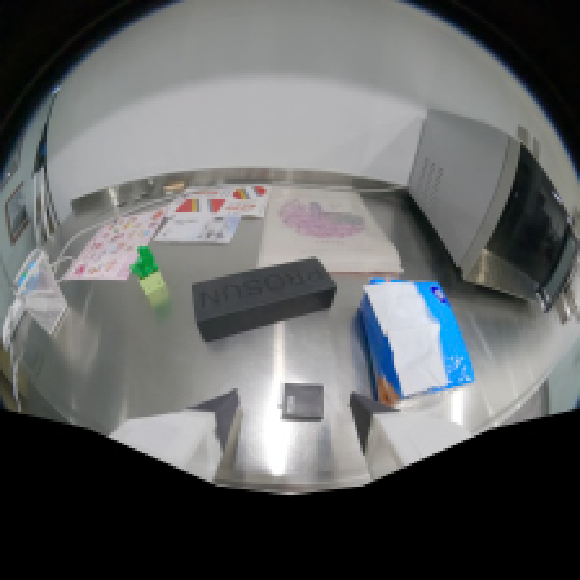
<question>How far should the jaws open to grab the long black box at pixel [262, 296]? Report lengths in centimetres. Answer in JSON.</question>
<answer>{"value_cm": 6.1}</answer>
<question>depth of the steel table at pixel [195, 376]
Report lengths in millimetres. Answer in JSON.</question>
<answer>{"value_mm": 203}</answer>
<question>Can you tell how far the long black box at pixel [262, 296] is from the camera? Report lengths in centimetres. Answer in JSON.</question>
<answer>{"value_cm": 23.2}</answer>
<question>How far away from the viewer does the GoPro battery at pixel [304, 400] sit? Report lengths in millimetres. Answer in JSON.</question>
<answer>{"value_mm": 185}</answer>
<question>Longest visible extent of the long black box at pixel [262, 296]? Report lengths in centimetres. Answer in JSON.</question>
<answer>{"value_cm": 15.4}</answer>
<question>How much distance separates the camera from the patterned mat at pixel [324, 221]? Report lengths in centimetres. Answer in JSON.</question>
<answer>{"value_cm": 39.7}</answer>
